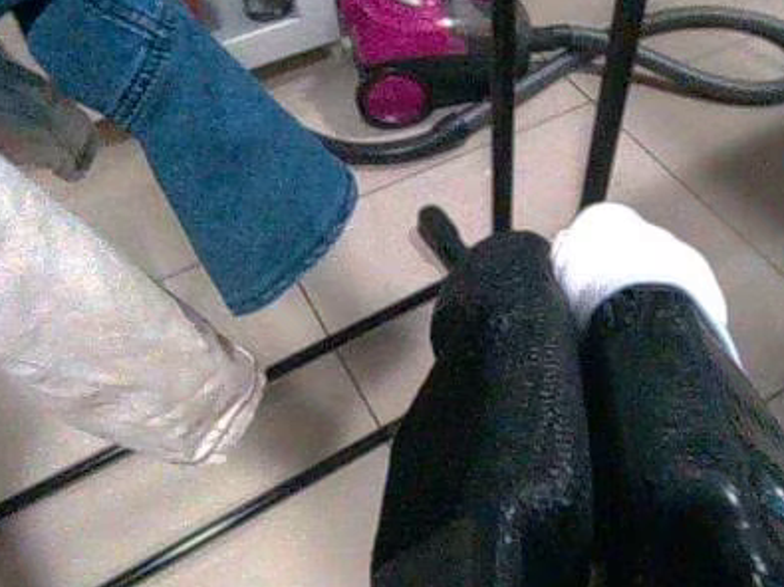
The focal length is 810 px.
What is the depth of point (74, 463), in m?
0.829
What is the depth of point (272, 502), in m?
0.797
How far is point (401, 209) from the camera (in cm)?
108.8
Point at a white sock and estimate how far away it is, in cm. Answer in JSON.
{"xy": [608, 250], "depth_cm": 8.1}
